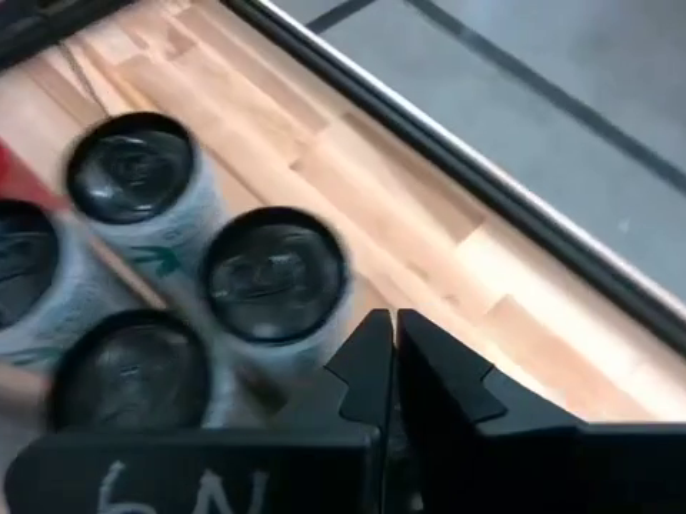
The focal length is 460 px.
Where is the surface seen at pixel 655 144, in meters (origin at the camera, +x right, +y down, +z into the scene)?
(1.065, -0.382, 1.533)

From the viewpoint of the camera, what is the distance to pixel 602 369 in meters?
0.347

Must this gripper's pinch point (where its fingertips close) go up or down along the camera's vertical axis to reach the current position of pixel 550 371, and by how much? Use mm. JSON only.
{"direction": "down", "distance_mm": 69}

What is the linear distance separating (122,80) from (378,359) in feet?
1.628

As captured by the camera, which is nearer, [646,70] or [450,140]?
[450,140]

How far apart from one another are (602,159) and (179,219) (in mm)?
1651

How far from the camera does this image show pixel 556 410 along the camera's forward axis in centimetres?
6.2

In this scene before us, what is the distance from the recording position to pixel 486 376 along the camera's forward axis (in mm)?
71

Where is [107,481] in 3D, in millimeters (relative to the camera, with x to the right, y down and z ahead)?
(-19, 18, 37)

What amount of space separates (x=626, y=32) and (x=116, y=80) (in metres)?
1.984

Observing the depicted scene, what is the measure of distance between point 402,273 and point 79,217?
0.833 feet

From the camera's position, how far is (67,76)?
1.555 feet

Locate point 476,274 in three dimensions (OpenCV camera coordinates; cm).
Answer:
(11.1, 1.5, 38.1)

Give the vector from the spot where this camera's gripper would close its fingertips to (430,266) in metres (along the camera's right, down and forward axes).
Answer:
(0.059, -0.010, 0.276)

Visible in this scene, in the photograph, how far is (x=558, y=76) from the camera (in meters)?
1.671

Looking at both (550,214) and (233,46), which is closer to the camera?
(550,214)

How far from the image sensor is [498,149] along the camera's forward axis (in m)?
1.531

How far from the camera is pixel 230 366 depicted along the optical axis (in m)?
0.158

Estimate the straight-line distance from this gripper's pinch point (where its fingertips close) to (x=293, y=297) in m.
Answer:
0.062

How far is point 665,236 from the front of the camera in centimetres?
138.5

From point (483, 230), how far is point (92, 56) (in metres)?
0.435

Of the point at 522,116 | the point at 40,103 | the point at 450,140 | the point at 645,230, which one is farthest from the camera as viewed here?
the point at 522,116

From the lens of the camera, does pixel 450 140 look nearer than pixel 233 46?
Yes

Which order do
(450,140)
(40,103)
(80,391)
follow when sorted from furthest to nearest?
(40,103) → (450,140) → (80,391)

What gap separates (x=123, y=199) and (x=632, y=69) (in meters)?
2.012

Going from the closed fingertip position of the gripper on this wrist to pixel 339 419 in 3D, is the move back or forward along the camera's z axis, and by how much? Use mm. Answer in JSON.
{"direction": "back", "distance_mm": 49}

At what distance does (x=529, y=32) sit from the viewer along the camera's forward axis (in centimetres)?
176.9
